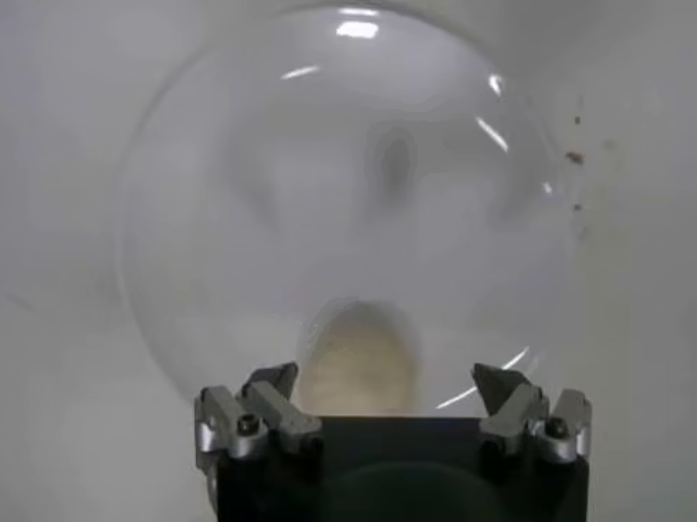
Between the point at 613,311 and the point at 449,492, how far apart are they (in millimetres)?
292

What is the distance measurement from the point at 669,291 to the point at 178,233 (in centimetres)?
37.4

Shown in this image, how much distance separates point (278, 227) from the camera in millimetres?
328

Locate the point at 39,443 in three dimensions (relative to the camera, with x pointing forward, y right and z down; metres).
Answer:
(0.322, -0.211, 0.125)

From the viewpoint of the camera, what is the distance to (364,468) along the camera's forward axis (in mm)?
137

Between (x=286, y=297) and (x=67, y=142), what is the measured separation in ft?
0.600

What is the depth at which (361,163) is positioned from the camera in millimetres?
330

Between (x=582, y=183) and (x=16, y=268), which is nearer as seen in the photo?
(x=16, y=268)

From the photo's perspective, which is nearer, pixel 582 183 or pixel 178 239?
pixel 178 239

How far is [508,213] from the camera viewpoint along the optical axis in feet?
1.081

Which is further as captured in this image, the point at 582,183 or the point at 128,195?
the point at 582,183

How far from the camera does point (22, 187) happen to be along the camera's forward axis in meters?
0.321

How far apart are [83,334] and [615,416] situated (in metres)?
0.400

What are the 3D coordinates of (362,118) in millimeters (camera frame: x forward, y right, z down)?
(326, 10, -100)

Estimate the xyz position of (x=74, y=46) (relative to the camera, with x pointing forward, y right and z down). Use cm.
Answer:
(32.4, -18.8, -14.8)

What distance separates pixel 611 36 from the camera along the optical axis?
0.352 metres

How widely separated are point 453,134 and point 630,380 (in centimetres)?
23.8

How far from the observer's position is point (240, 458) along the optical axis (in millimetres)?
142

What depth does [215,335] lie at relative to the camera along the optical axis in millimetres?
323

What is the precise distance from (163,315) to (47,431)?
0.113 metres

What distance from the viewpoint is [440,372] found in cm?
33.2
